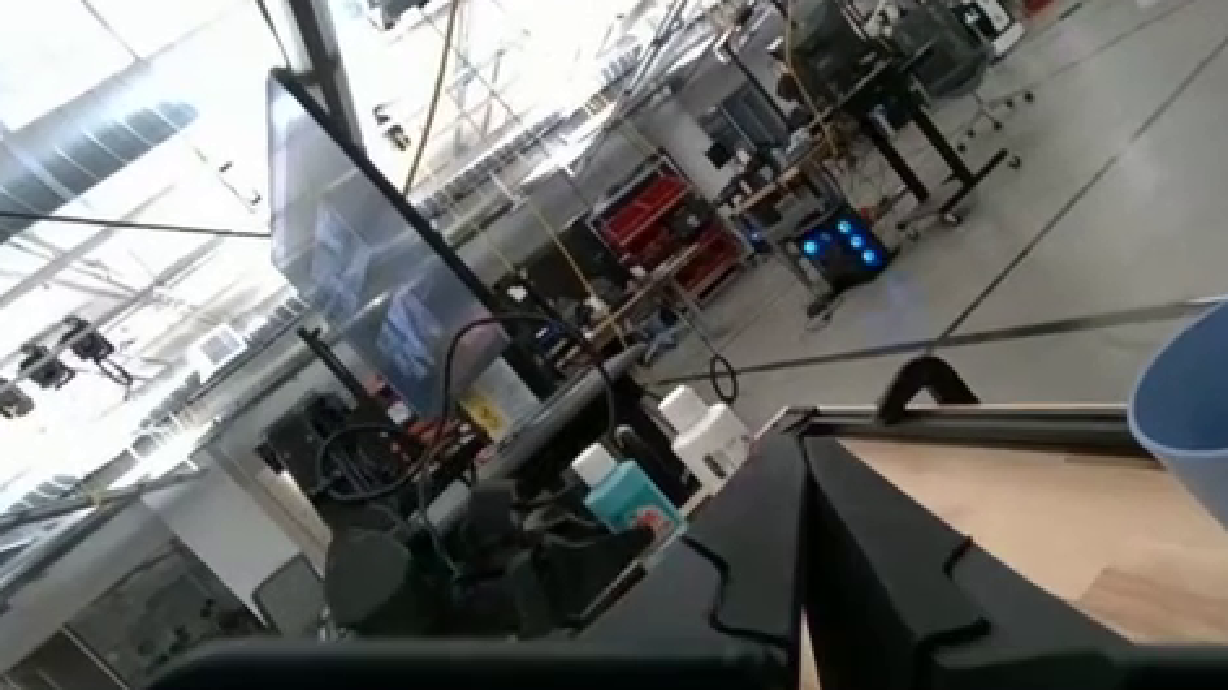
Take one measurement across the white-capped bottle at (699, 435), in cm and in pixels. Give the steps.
True span: about 4.5 cm
Endpoints: (680, 455), (726, 409)
Apparent span = sqrt((726 - 680)^2 + (455 - 409)^2) = 65 px
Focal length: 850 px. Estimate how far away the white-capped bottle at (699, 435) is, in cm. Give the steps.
Depth = focal length * true span / apparent span = 850 * 4.5 / 65 = 58.8 cm
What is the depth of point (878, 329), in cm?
428.7
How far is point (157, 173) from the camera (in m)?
4.080
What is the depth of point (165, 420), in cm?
453.9
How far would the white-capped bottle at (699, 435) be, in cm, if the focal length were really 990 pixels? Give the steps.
Depth = focal length * true span / apparent span = 990 * 4.5 / 65 = 68.5 cm
